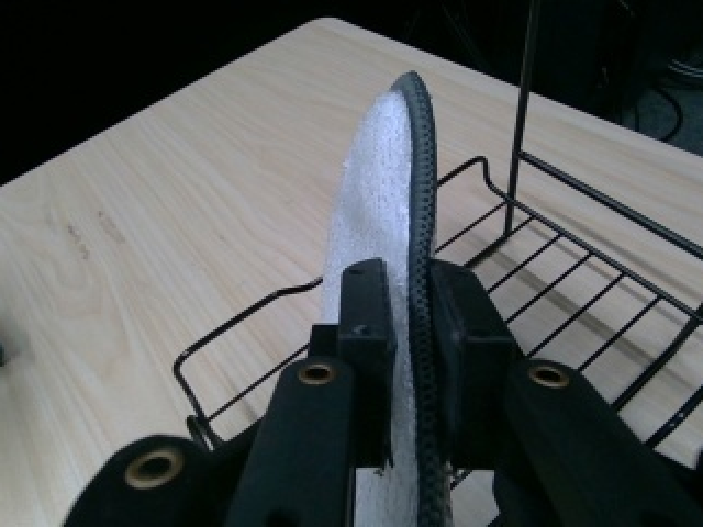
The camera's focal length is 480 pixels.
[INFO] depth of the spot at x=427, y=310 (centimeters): 9
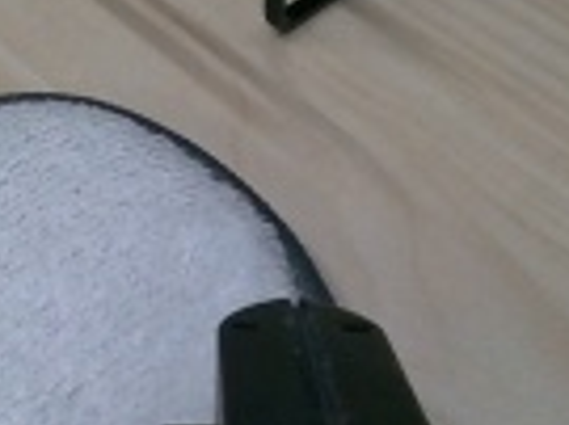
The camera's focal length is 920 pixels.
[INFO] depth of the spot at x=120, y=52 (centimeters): 19
